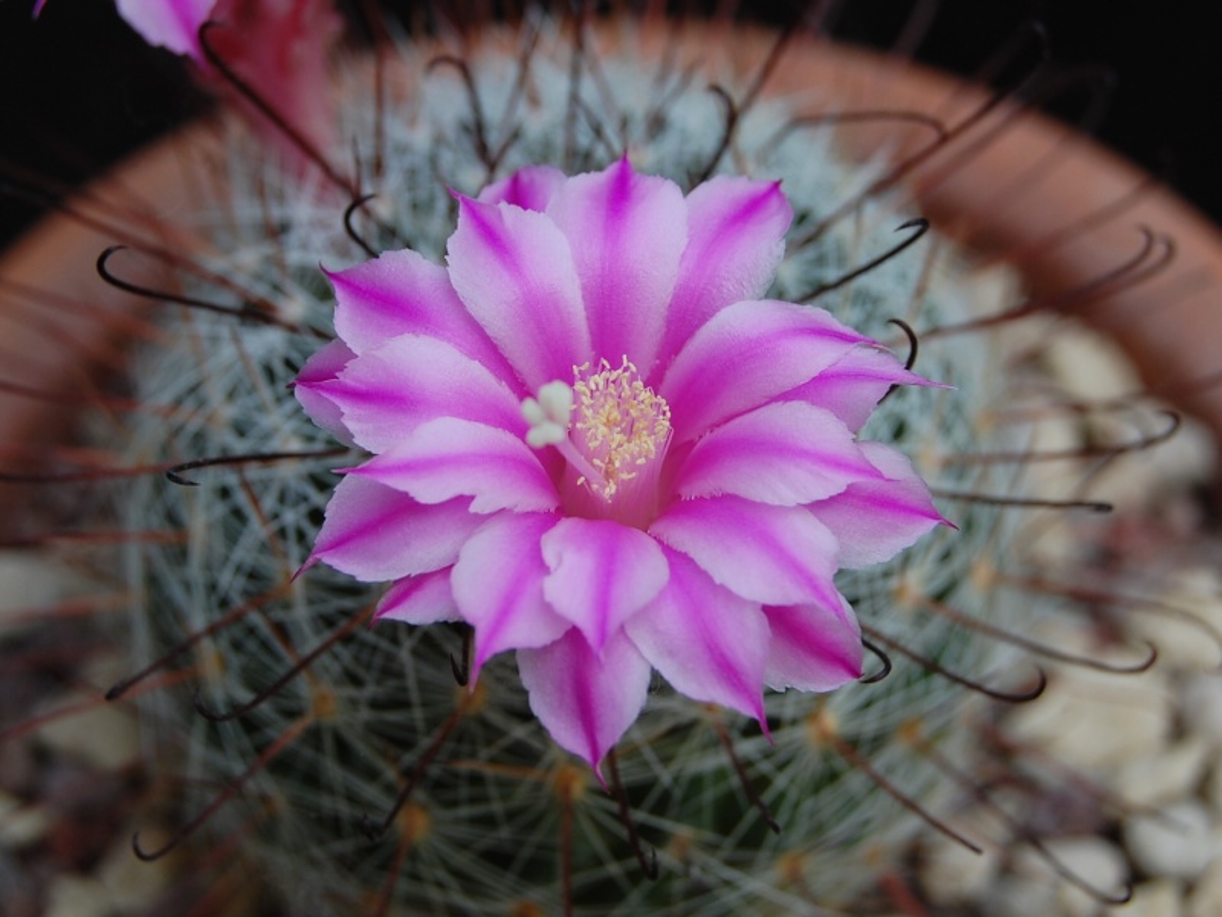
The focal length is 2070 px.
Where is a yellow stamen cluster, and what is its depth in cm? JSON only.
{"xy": [617, 422], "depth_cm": 14.8}
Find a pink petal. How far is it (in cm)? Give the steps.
Location: (623, 255)
Edge pixels: (614, 164), (643, 376)
Span in pixels = √((643 - 614)² + (376 - 164)²) = 214 px
Actual span ≈ 1.5 cm
Distance = focal length · actual span / span in pixels = 2070 · 1.5 / 214 = 14.5 cm
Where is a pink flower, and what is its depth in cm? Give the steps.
Location: (613, 447)
Edge pixels: (333, 277), (860, 639)
Span in pixels = √((860 - 333)² + (639 - 277)²) = 639 px
Actual span ≈ 4.4 cm
Distance = focal length · actual span / span in pixels = 2070 · 4.4 / 639 = 14.3 cm
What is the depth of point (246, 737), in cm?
17.9
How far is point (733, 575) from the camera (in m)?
0.135
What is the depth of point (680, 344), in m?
0.151
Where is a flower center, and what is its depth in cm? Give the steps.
Location: (604, 439)
Edge pixels: (573, 367), (639, 523)
Span in pixels = √((639 - 573)² + (523 - 367)²) = 169 px
Actual span ≈ 1.2 cm
Distance = focal length · actual span / span in pixels = 2070 · 1.2 / 169 = 14.7 cm
